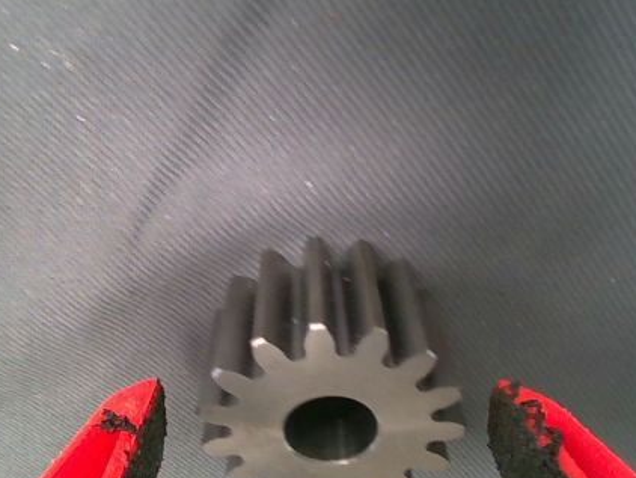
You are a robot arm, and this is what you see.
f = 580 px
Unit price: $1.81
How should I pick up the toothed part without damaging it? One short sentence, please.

Grip it gently on opposite sides and avoid knocking or scraping its teeth.

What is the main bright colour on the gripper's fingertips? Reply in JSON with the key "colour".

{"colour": "red"}

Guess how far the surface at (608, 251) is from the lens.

Around 104 millimetres.

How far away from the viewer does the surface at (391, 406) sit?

Around 88 millimetres.

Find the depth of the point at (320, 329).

Around 80 millimetres.

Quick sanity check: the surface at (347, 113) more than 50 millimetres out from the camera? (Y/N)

Y.

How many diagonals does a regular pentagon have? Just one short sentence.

A regular pentagon has five diagonals.

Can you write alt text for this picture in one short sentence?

A metal gear with a round central hole rests on dark ribbed fabric between two red gripper tips.

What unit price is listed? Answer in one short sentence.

The listed unit price is $1.81.

